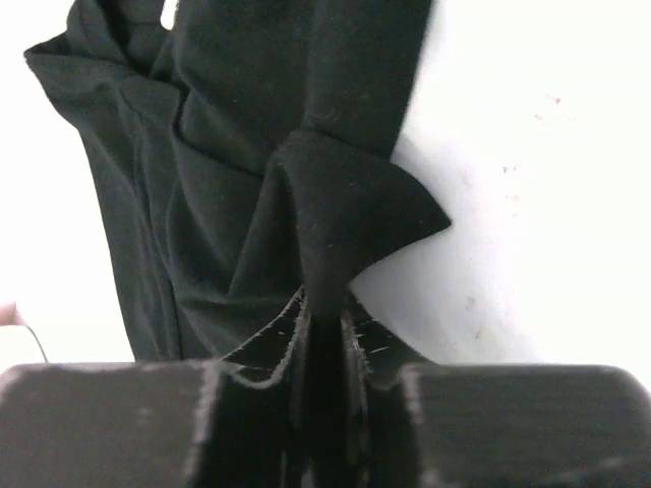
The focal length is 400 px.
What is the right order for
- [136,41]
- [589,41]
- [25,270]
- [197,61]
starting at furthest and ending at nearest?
1. [25,270]
2. [136,41]
3. [197,61]
4. [589,41]

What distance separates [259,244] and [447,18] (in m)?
0.10

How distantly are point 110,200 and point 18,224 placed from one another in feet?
0.71

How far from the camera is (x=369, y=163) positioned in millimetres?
129

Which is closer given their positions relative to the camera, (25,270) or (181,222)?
(181,222)

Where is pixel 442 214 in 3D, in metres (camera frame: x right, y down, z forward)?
(0.038, -0.011, 0.134)

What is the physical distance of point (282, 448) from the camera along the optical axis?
0.209 ft

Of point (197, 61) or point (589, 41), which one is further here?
point (197, 61)

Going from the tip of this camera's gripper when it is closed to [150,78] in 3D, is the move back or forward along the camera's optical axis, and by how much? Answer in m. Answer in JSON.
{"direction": "forward", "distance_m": 0.057}

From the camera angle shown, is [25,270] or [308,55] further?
[25,270]

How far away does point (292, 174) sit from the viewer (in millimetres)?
135

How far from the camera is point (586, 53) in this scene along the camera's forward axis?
0.11 m

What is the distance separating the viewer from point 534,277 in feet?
0.41

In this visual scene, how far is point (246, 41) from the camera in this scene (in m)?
0.15

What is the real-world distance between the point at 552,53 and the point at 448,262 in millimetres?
71

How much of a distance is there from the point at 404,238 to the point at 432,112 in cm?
4.4

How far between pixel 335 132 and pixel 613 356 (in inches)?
4.38

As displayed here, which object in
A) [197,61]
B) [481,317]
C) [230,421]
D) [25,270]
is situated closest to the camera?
[230,421]

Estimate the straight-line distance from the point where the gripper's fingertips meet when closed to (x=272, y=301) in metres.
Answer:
0.03

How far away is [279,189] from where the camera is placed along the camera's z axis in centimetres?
14.7

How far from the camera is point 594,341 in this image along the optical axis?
11.8cm

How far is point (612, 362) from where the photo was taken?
0.12 metres

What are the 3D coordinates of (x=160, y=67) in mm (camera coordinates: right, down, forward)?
(-87, -92, 203)

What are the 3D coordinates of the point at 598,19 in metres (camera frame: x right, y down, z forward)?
(0.070, -0.059, 0.103)

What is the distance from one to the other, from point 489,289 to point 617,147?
5.6cm

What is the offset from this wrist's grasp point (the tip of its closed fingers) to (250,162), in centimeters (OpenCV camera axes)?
(-3.2, -5.2, 1.6)

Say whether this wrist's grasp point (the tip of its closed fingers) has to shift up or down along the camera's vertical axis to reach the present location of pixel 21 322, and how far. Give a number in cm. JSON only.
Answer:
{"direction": "down", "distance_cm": 9.3}
